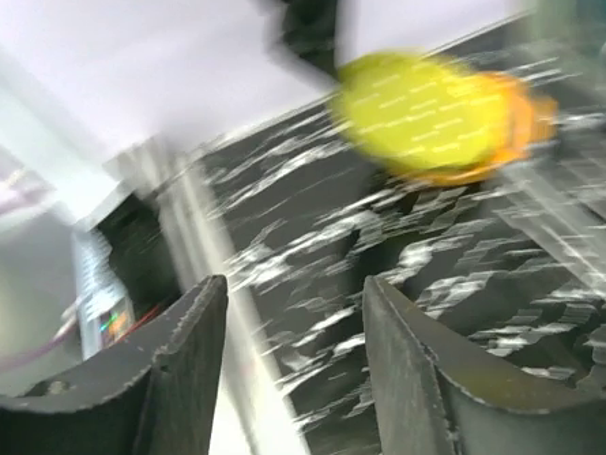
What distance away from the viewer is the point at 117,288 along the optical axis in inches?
22.54

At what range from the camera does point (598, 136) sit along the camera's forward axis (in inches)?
22.55

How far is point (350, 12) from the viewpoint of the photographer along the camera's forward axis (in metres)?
0.78

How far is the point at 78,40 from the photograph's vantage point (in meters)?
0.69

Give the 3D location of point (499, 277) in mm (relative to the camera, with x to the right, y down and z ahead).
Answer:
(179, 45, 488)

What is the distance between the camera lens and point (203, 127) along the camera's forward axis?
2.626 feet

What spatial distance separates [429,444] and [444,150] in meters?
0.52

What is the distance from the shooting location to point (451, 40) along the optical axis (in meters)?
0.77

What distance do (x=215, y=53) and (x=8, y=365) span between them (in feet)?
1.57

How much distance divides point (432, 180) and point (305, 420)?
29.3 cm

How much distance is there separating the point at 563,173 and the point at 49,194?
1.618 feet

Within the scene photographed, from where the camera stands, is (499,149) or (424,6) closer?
(499,149)

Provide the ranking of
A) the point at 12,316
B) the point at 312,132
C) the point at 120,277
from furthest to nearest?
the point at 312,132 > the point at 12,316 > the point at 120,277

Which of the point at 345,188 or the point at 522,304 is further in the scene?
the point at 345,188

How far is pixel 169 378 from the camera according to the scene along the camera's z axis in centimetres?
8.8

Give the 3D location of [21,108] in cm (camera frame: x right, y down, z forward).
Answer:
(-21.0, -8.9, 39.2)

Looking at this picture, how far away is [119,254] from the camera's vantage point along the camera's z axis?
19.88 inches

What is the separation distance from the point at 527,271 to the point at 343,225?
0.623 ft

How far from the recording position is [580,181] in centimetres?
53.9

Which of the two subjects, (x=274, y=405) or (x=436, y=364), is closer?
(x=436, y=364)

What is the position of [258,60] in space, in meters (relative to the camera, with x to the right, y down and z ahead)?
(-0.067, -0.247, 0.785)

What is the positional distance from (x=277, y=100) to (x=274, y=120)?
6.3 cm

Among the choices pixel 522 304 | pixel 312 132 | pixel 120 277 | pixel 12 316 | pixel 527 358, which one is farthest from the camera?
pixel 312 132
